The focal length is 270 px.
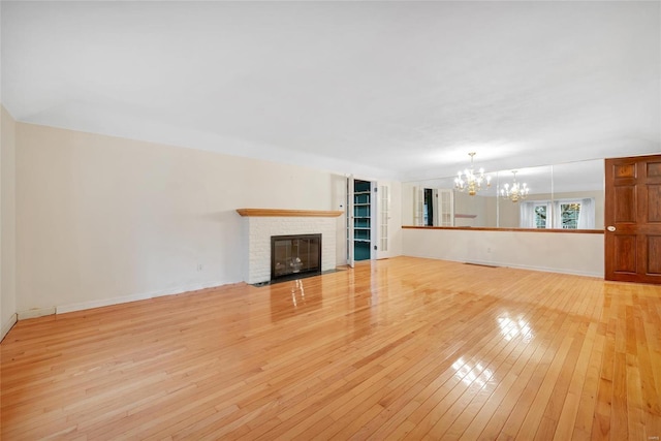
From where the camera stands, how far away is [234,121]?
12.4ft

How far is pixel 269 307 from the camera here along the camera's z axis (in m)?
3.50

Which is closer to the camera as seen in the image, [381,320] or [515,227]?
[381,320]

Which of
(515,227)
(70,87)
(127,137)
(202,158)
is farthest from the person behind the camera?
(515,227)

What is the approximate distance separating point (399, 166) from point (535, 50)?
4.88m

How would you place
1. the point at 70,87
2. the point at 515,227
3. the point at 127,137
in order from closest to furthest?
the point at 70,87
the point at 127,137
the point at 515,227

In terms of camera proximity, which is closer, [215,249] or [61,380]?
[61,380]

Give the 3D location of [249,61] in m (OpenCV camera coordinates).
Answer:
(-0.70, -1.37, 2.32)

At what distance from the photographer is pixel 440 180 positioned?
24.0ft

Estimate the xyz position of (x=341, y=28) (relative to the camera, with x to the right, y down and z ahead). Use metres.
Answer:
(0.08, -1.36, 1.90)

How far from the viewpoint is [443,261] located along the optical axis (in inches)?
274

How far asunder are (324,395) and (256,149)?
4.20 m

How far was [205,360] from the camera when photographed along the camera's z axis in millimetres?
2189

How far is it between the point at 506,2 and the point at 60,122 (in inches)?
181

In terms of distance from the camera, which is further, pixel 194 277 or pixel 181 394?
pixel 194 277

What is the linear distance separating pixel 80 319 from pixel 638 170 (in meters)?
8.61

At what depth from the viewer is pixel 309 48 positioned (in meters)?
2.12

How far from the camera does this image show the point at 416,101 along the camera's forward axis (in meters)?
3.14

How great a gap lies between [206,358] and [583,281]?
614 centimetres

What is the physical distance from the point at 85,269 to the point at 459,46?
15.5 feet

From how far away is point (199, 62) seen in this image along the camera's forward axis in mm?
2324

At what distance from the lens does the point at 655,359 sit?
7.11 ft

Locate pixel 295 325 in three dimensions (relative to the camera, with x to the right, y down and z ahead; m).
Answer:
(-0.37, 1.13, 2.88)
